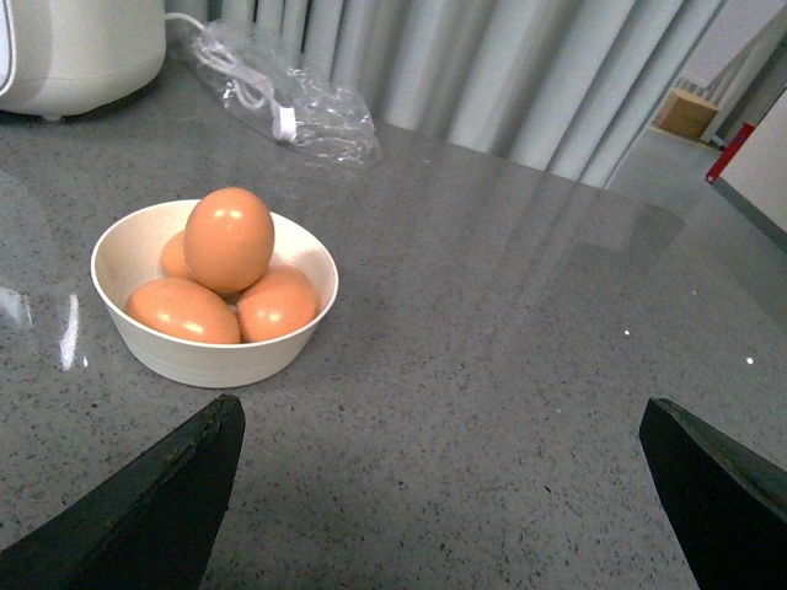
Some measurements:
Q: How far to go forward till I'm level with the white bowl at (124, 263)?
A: around 5.9 in
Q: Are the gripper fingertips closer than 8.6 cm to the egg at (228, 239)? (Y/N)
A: N
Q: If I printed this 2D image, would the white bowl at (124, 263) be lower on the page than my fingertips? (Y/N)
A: N
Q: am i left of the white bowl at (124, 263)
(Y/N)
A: N
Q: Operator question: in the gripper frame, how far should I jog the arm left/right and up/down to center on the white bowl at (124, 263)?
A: left: 5.8 in / down: 1.5 in
